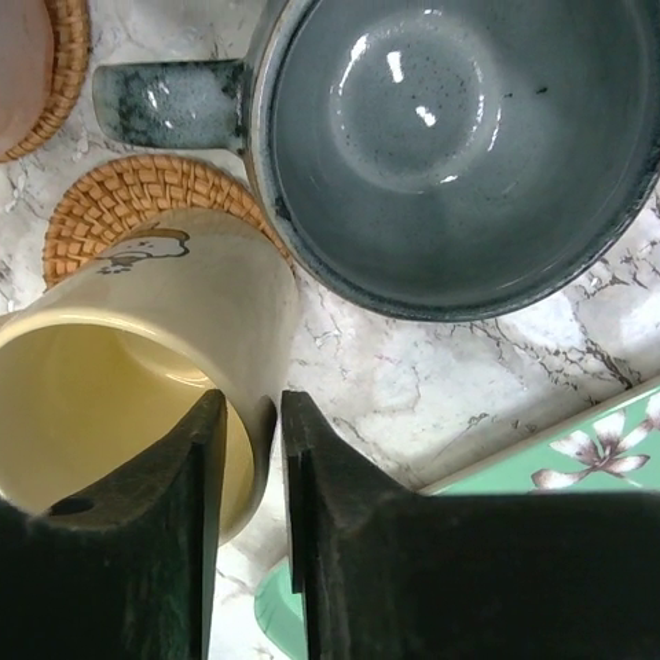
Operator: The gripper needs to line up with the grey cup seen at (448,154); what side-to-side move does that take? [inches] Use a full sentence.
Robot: The horizontal offset in the image from the tool tip to the grey cup seen at (448,154) is 2.5 inches right.
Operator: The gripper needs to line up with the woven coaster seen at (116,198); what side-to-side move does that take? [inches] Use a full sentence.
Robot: The horizontal offset in the image from the tool tip to the woven coaster seen at (116,198) is 2.1 inches left.
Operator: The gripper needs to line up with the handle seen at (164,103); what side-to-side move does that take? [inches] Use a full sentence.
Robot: The horizontal offset in the image from the tool tip to the handle seen at (164,103) is 0.7 inches left.
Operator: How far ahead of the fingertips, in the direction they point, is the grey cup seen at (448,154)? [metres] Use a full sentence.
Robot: Only counting the approach direction, the grey cup seen at (448,154) is forward of the fingertip plane by 0.078 metres.
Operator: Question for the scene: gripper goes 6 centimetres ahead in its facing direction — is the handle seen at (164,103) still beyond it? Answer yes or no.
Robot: no
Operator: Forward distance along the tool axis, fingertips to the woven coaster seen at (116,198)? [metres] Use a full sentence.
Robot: The remaining forward travel before the fingers are even with the woven coaster seen at (116,198) is 0.092 metres.
